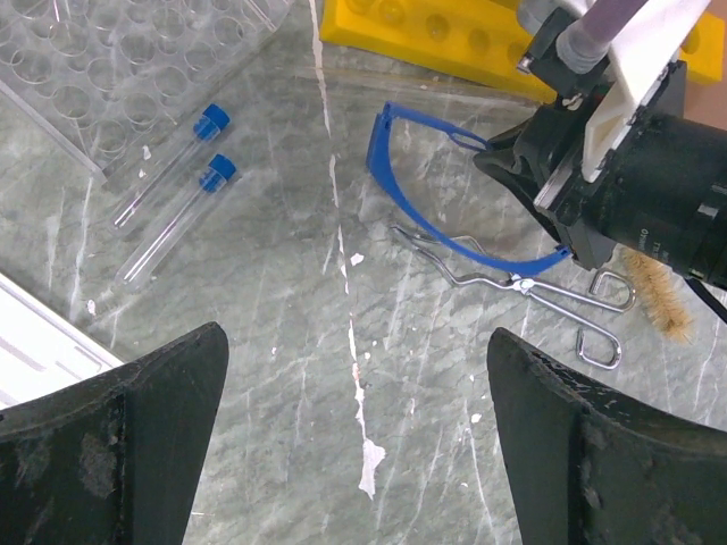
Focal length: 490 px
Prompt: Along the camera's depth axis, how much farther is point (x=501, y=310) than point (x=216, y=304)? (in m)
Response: Looks like 0.076m.

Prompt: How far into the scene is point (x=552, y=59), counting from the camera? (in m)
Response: Looks like 0.145m.

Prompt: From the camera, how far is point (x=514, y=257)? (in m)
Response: Point (x=514, y=257) sits about 0.349m away.

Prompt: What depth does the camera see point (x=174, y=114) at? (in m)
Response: It's about 0.259m away.

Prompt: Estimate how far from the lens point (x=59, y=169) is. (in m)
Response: Roughly 0.239m from the viewpoint.

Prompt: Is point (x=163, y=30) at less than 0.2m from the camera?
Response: No

